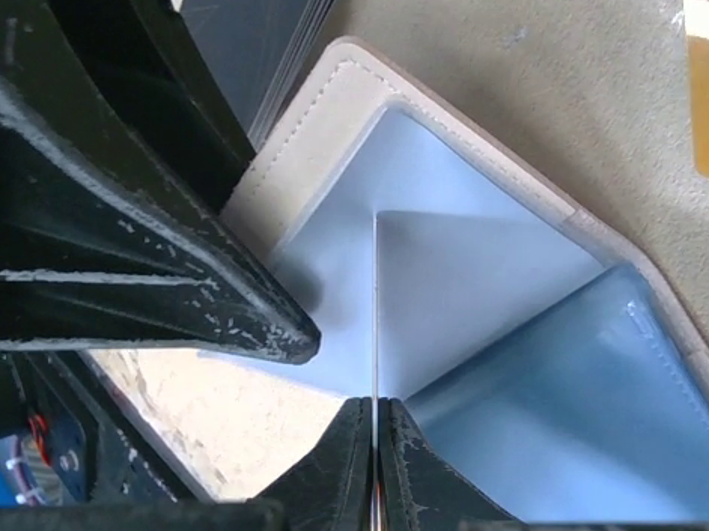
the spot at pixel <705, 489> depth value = 0.134 m
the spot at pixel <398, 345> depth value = 0.162 m
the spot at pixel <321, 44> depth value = 0.201 m
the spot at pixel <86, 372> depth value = 0.411 m
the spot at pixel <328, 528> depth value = 0.072 m
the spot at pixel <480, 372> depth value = 0.168 m
